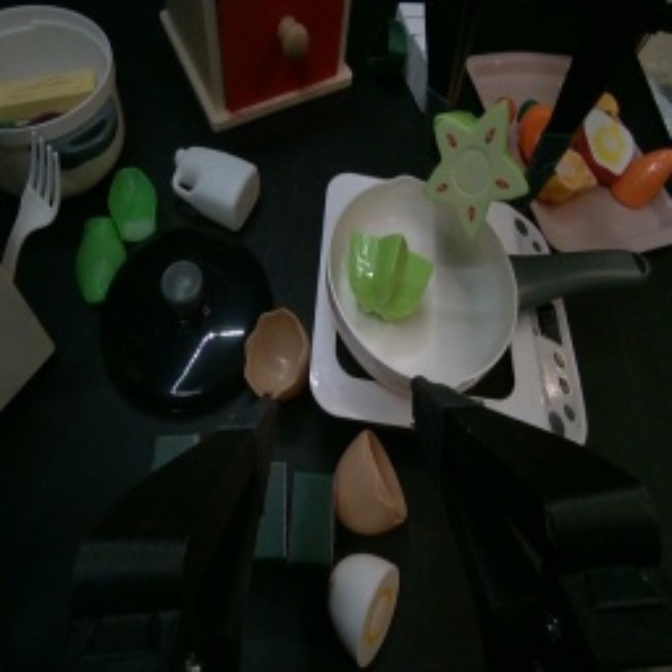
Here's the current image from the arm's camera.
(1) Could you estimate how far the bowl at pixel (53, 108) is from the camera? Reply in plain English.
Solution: 11.7 in, roughly.
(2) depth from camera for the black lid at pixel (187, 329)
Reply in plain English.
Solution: I'd estimate 10.3 in.
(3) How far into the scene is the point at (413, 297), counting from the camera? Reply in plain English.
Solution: The depth is 9.9 in.
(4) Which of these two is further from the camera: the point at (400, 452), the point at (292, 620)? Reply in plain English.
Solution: The point at (400, 452) lies farther out.
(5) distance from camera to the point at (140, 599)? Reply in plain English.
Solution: About 2.7 in from the camera.
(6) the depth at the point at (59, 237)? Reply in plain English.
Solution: I'd say 11.7 in.
